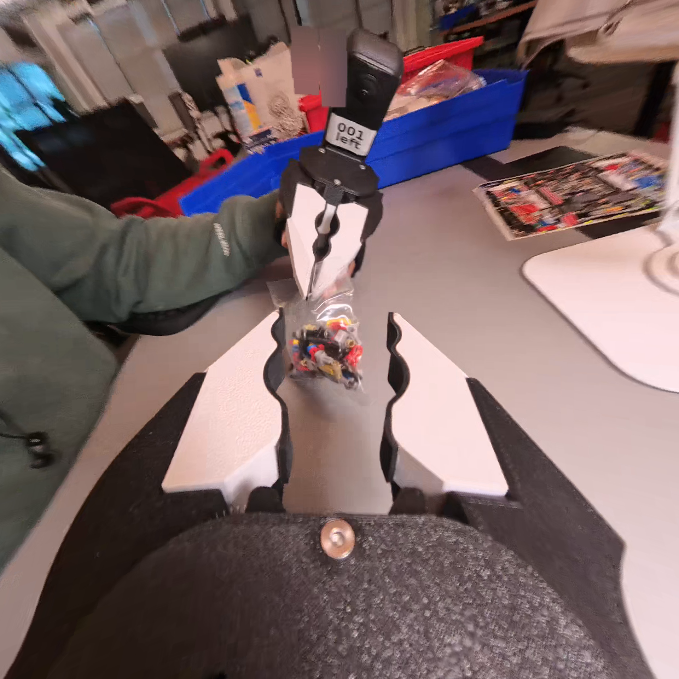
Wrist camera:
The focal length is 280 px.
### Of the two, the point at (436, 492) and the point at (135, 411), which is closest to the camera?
point at (436, 492)

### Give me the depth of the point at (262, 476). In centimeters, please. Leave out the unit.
7

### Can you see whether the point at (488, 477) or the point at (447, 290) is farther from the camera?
point at (447, 290)

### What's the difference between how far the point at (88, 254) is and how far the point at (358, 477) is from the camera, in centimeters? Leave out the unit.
15

